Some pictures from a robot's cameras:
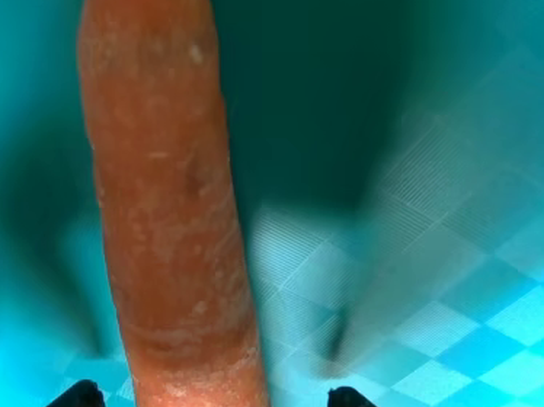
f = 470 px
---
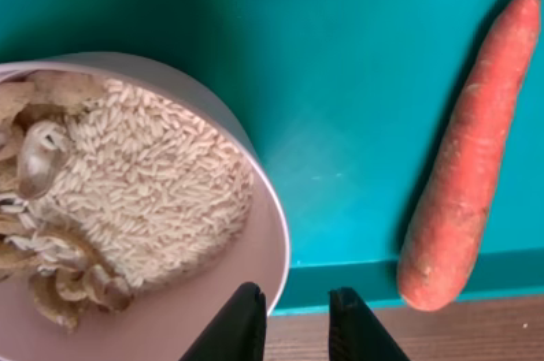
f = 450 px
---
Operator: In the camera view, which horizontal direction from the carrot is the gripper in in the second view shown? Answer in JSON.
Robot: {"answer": "left"}
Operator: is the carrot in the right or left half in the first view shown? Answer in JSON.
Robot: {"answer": "left"}
